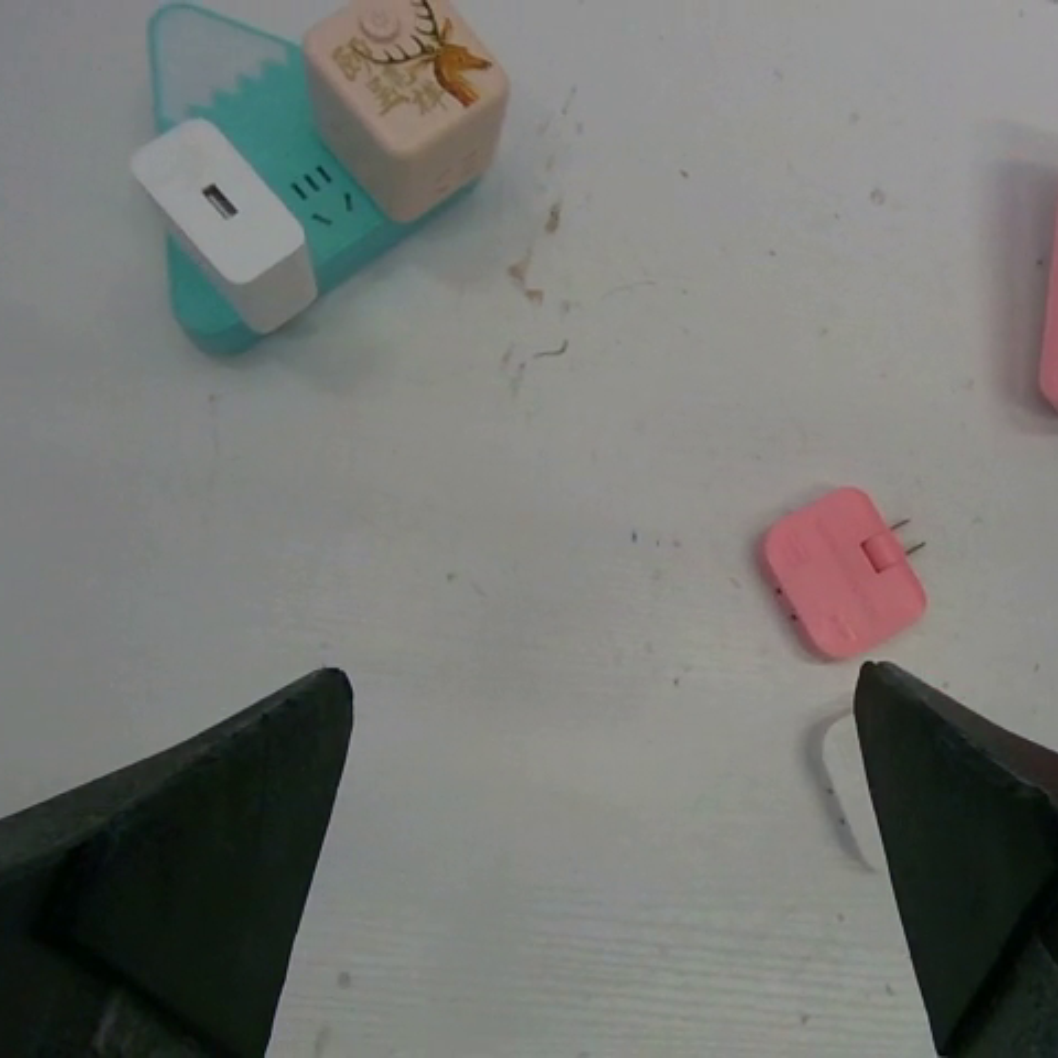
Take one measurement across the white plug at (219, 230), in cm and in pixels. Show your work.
Physical size ≈ 3.4 cm
Edge pixels: (191, 254), (270, 188)
Apparent size = √((270 − 191)² + (254 − 188)²) = 103 px
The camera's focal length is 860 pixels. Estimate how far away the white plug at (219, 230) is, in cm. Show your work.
Distance = focal length × physical size / apparent size = 860 × 3.4 / 103 = 28.4 cm
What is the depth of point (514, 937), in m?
0.322
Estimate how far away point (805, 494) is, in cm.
38.1
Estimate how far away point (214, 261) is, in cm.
28.0
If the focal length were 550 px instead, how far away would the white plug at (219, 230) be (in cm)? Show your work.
Distance = focal length × physical size / apparent size = 550 × 3.4 / 103 = 18.2 cm
